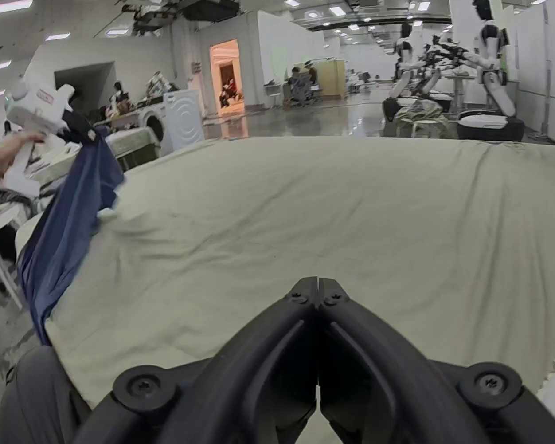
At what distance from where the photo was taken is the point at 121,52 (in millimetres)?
5230

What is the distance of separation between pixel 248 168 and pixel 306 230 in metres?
0.434

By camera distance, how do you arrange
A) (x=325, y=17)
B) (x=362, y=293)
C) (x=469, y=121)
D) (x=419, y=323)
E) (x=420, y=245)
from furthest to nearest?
(x=325, y=17)
(x=469, y=121)
(x=420, y=245)
(x=362, y=293)
(x=419, y=323)

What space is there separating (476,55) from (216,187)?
7.835 feet

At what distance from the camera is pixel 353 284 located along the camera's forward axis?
31.7cm

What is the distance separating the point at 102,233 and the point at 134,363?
0.415 metres

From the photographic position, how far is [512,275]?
0.787 ft

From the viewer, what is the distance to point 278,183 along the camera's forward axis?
0.658 meters

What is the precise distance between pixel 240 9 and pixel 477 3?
7.171 metres

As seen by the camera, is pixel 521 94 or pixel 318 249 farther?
pixel 521 94

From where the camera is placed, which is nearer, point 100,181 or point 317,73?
point 100,181

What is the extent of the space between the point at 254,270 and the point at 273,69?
804.8 centimetres

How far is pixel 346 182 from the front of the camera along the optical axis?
0.595 metres

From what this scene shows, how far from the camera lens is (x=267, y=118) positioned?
5.643m

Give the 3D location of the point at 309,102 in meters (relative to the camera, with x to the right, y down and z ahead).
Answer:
(0.897, -3.509, 6.833)

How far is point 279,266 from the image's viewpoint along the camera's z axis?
37.6cm

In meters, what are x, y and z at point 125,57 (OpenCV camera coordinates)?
(-4.608, -4.358, 5.394)

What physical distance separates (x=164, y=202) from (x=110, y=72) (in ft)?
24.668

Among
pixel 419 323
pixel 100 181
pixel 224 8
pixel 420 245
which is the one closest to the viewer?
pixel 419 323

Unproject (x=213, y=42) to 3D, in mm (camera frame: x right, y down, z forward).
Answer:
(-2283, -5586, 6593)

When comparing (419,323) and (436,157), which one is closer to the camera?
(419,323)

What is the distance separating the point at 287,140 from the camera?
43.38 inches

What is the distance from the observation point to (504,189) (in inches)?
16.50
